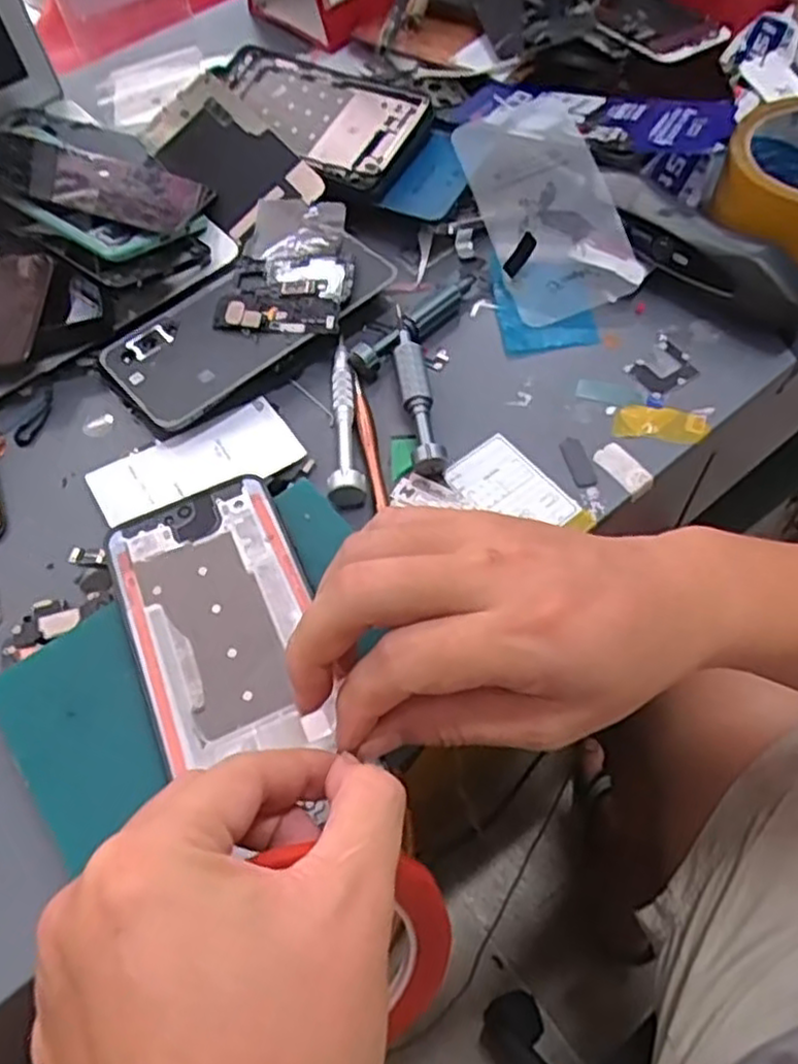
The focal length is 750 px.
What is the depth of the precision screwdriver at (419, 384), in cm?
38.6
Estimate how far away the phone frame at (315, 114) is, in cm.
48.2
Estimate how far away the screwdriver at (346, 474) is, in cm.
38.5
